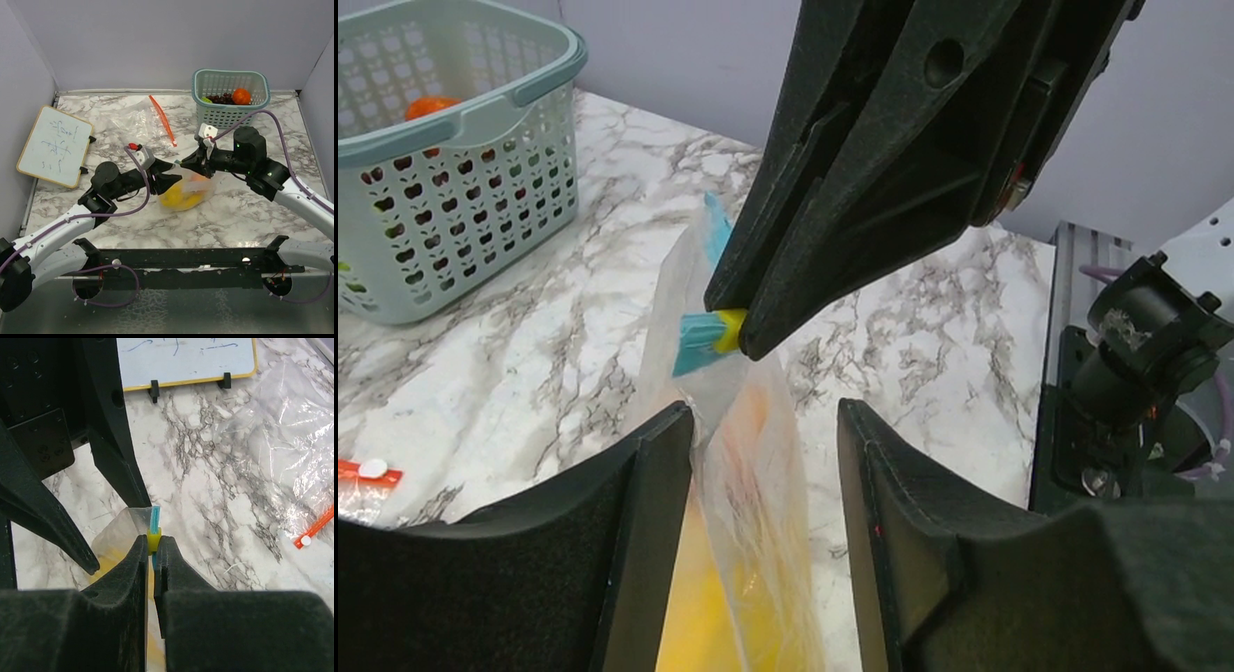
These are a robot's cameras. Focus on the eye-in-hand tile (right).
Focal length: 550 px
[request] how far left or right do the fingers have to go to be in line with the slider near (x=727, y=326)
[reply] Roughly 0.9 cm to the left for the slider near (x=727, y=326).
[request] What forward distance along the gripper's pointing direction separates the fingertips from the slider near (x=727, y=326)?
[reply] 1.1 cm in the pointing direction.
